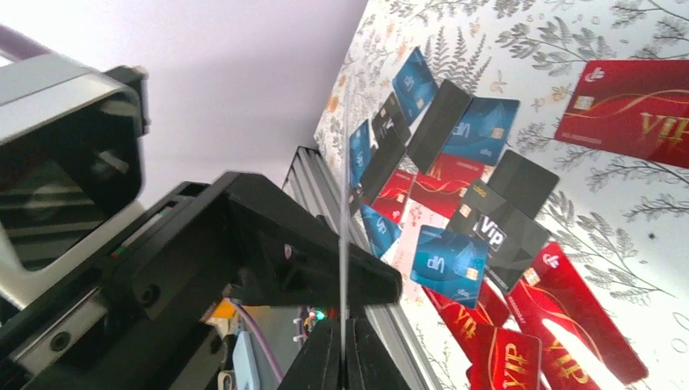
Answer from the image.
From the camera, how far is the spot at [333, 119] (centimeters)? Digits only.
61.4
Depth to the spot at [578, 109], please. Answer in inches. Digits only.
9.7
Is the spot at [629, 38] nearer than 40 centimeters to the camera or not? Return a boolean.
True
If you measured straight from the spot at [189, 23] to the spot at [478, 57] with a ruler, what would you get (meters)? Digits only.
0.440
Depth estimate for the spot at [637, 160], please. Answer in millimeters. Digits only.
210
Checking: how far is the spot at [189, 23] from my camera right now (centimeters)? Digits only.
56.7
